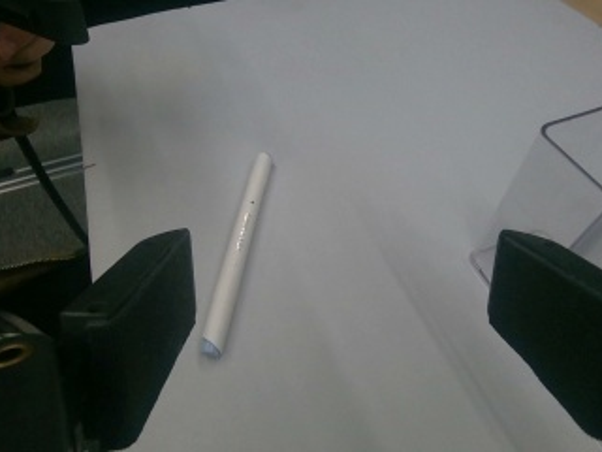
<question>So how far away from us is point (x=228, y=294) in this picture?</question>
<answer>approximately 23.2 cm</answer>
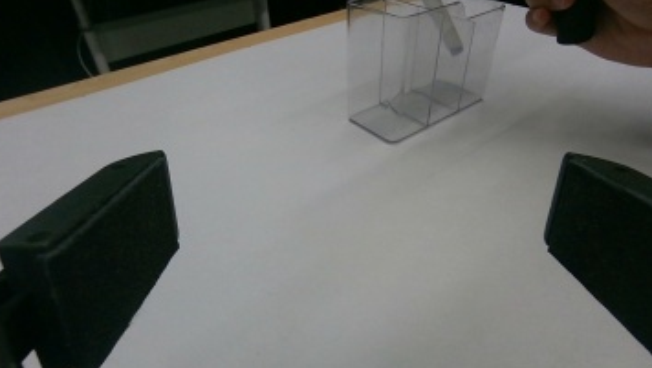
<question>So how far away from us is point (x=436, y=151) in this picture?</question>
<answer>approximately 32.0 cm</answer>
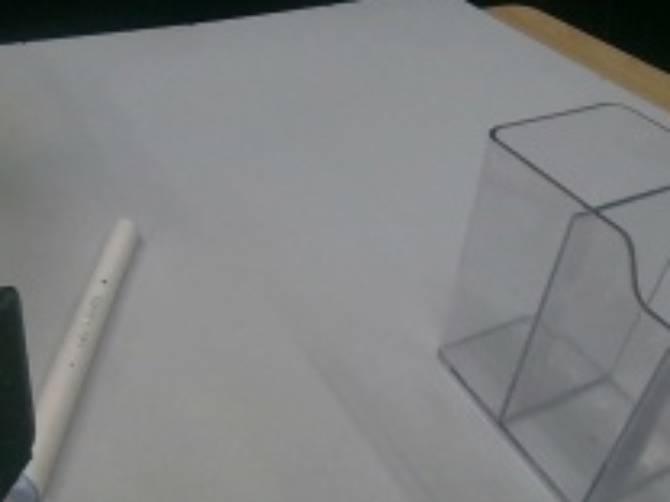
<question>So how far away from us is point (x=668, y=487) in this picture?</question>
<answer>approximately 19.6 cm</answer>
